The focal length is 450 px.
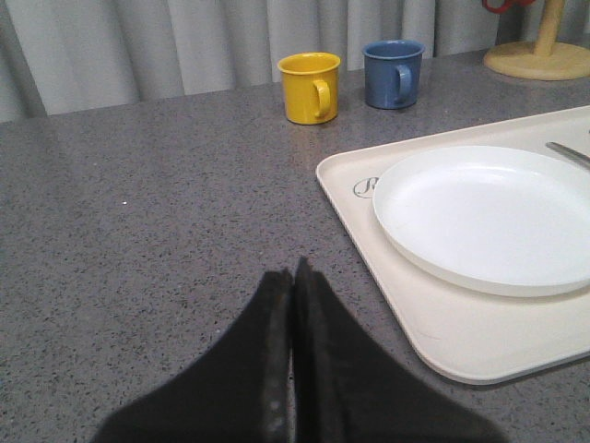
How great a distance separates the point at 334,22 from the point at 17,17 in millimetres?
437

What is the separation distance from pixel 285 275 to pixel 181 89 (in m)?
0.636

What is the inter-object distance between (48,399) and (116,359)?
41 millimetres

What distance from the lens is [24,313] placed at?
328 mm

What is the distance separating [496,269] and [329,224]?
13.5 centimetres

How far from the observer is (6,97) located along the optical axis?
0.641 m

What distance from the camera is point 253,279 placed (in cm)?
33.9

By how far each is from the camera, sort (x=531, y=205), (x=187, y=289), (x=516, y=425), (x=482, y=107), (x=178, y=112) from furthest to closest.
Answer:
(x=178, y=112), (x=482, y=107), (x=531, y=205), (x=187, y=289), (x=516, y=425)

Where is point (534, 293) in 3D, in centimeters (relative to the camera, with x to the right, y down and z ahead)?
(15.3, 5.9, 29.3)

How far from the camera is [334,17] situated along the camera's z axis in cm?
69.9

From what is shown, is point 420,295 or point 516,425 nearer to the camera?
point 516,425

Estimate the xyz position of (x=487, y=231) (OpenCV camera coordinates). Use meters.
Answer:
(0.152, 0.024, 0.362)

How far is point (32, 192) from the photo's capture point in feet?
1.560

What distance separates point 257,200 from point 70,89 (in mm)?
395

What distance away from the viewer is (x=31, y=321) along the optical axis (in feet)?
1.050

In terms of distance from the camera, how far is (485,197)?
401mm

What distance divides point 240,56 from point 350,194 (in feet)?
1.214

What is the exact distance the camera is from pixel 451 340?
27.9cm

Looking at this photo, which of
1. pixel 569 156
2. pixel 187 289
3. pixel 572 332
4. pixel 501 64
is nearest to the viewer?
pixel 572 332

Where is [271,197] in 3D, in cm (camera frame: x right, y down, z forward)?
(-2.3, -0.4, 43.3)

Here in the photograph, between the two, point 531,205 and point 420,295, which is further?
point 531,205

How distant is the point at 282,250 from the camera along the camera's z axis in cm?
36.4
